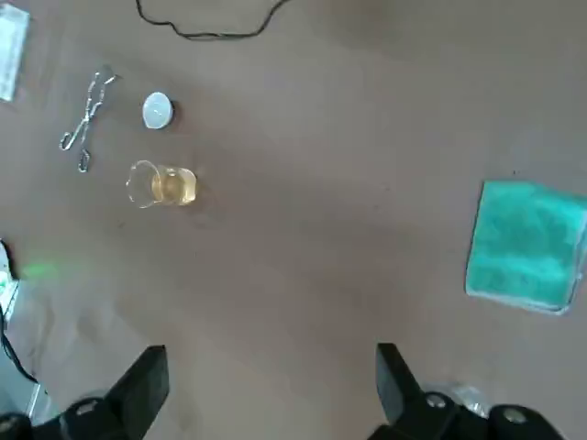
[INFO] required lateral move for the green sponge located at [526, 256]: Right
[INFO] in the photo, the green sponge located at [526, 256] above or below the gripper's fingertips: Above
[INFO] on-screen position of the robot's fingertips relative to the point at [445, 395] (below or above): Above
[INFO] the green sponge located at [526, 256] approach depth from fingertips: 26.9 centimeters
